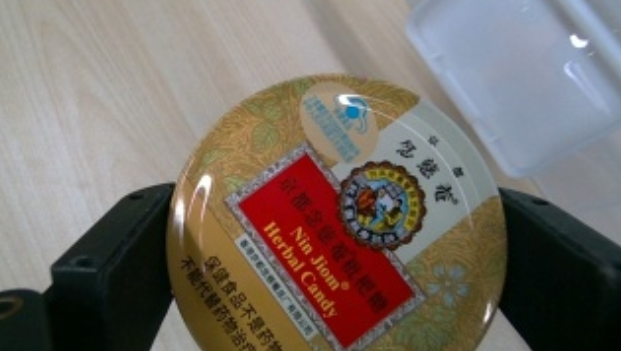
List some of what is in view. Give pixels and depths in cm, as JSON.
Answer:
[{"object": "round gold candy tin", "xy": [340, 241], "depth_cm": 7.4}]

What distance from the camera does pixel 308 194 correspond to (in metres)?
0.07

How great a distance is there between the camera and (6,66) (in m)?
0.20

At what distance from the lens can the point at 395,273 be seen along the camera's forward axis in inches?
2.90

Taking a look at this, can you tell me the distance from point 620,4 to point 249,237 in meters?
0.11

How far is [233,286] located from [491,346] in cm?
15.2

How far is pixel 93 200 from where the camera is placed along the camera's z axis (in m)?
0.18

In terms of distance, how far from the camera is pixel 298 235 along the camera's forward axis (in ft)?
0.24

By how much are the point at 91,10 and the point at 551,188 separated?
0.767 feet

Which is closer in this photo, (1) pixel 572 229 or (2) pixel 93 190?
(1) pixel 572 229

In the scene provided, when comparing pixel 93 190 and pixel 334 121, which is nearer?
pixel 334 121

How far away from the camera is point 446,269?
0.07m

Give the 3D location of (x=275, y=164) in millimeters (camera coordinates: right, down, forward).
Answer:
(-6, -2, 75)

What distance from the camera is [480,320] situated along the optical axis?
0.07 metres

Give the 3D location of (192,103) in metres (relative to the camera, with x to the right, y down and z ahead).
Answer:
(-0.055, -0.034, 0.197)

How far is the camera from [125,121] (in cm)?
19.3

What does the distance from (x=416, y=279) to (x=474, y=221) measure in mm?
14
